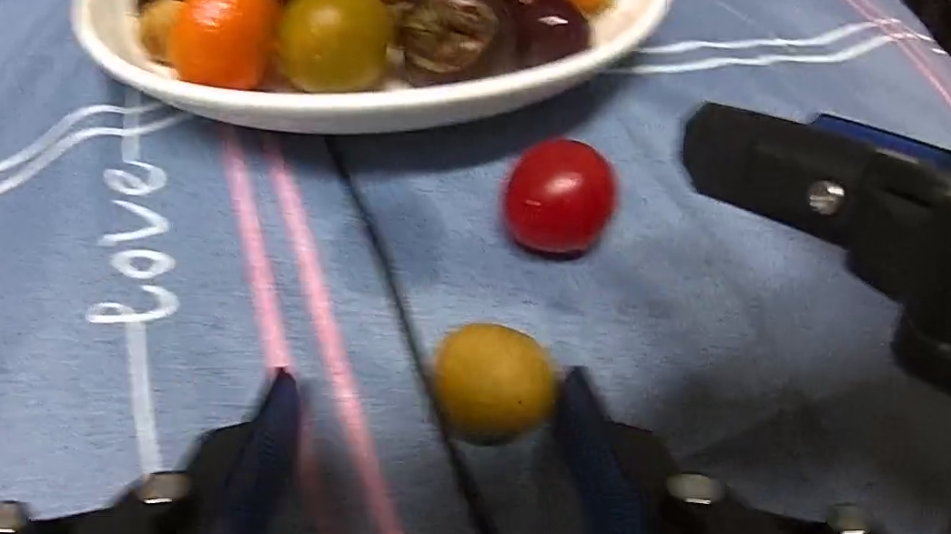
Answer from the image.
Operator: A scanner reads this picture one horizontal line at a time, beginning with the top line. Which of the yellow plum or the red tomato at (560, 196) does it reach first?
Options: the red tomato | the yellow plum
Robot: the red tomato
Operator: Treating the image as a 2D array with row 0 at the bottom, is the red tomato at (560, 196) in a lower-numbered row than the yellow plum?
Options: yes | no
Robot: no
